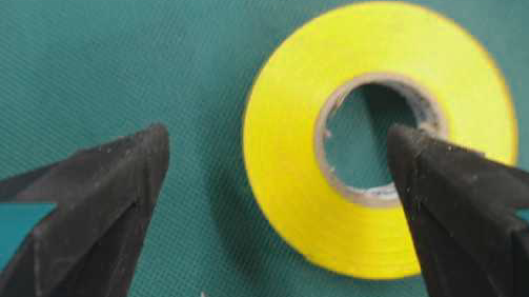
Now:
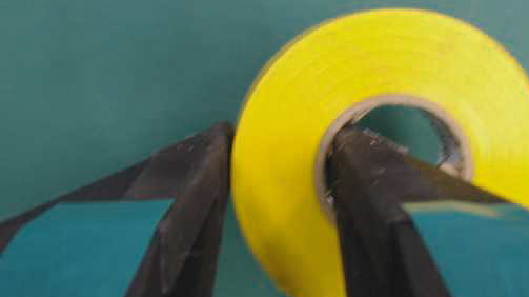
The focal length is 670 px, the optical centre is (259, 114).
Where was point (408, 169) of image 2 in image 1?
on the gripper
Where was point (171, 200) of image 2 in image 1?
on the gripper
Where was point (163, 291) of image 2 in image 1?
on the gripper
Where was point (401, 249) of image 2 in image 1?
on the gripper
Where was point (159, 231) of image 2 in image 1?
on the gripper
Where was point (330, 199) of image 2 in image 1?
moved
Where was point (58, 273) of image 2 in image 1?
on the gripper
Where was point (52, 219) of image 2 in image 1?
on the gripper
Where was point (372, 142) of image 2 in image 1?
on the gripper
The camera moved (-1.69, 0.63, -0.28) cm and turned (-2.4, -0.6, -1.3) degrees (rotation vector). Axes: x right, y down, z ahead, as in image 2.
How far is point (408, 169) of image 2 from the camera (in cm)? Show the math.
Match in image 1: it moves with the camera, so can't triangulate
Estimated depth ≈ 11.6 cm
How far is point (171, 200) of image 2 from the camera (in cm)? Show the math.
Match in image 1: it moves with the camera, so can't triangulate
Estimated depth ≈ 10.1 cm
